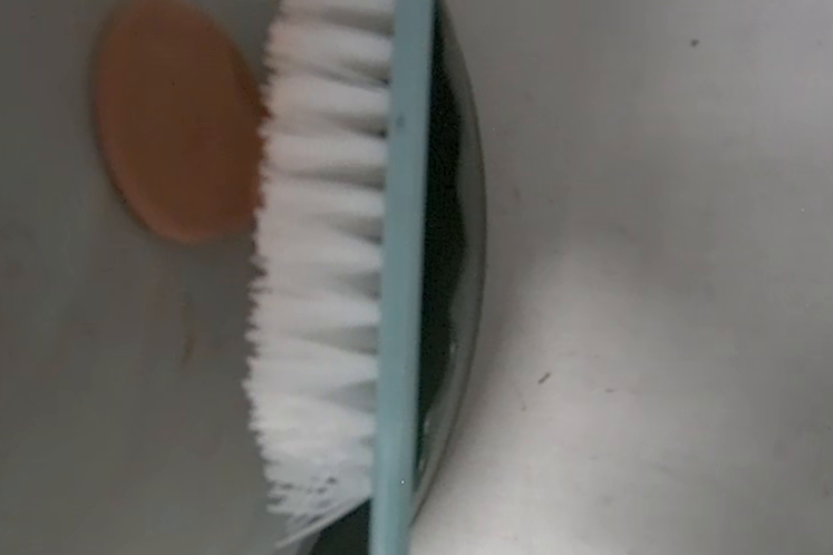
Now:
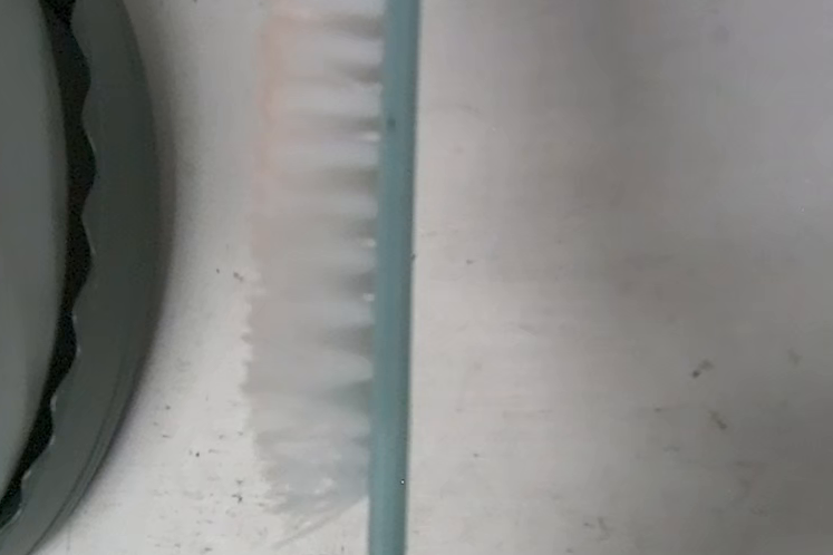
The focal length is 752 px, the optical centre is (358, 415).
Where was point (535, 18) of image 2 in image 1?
[702, 146]
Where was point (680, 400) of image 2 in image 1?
out of view
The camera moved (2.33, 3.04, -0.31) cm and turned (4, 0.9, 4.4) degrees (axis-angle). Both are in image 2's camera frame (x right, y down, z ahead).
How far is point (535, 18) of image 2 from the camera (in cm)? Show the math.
Same point in image 1: (702, 146)
Lens distortion: small, but non-square pixels can throw off triangulation
Depth: about 14.4 cm
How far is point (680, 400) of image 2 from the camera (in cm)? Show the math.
Same point in image 1: out of view, so can't triangulate
Depth: about 13.3 cm
